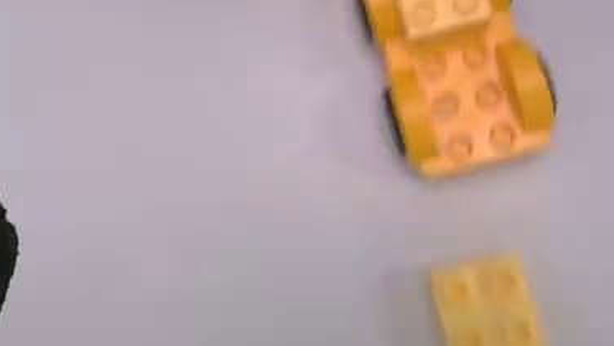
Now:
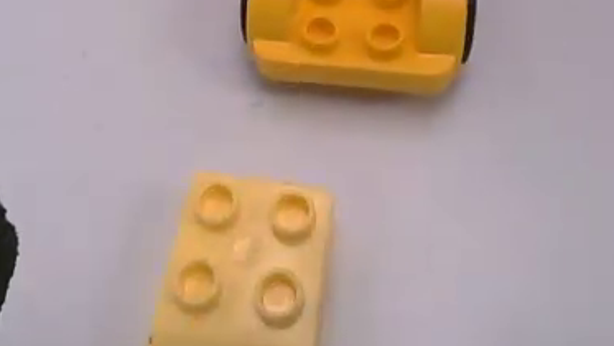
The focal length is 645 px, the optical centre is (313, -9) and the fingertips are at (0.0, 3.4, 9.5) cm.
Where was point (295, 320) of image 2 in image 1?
out of view
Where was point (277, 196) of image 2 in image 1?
[492, 277]
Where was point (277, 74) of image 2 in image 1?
[436, 179]
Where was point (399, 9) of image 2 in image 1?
[500, 103]
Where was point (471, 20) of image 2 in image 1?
[552, 92]
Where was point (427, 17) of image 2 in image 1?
[524, 105]
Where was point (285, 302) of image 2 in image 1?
[522, 337]
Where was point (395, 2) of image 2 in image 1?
[497, 99]
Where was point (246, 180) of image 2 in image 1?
[466, 272]
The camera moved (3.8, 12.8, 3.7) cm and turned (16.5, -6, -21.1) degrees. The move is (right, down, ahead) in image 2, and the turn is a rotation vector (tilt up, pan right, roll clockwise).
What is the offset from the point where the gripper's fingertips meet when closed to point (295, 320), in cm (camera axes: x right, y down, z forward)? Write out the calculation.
Same point in image 1: out of view, so can't triangulate
Depth ≈ 12.3 cm
Right of the camera = (x - centre x) · depth / focal length = (295 - 313) · 12.3 / 645 = -0.3 cm
Down from the camera = (y - centre y) · depth / focal length = (320 - (-9)) · 12.3 / 645 = 6.3 cm
Offset = (right, down, depth) - fingertips = (-0.3, 6.3, 12.3) - (0.0, 3.4, 9.5) = (-0.3, 2.9, 2.8) cm
Between the fingers? no
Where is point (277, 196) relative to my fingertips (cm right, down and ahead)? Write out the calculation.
Same point in image 1: (492, 277)
Lens distortion: small
Corrected for the turn = (492, 277) rotated by (-16.5, 6, 21.1) degrees = (428, 627)
Disparity in y = 627 - 196 = 431 px
Pixels from centre = 627 - (-9) = 636 px
Depth = (focal length · move down - pixels from centre · move ahead) / disparity = (645 · 12.8 - 636 · 3.7) / 431 = (8256 - 2353.2) / 431 = 5902.8 / 431 = 13.7 cm
Right of the camera = (x - centre x) · depth / focal length = (277 - 313) · 13.7 / 645 = -0.8 cm
Down from the camera = (y - centre y) · depth / focal length = (196 - (-9)) · 13.7 / 645 = 4.4 cm
Offset = (right, down, depth) - fingertips = (-0.8, 4.4, 13.7) - (0.0, 3.4, 9.5) = (-0.8, 1.0, 4.2) cm
Between the fingers? no
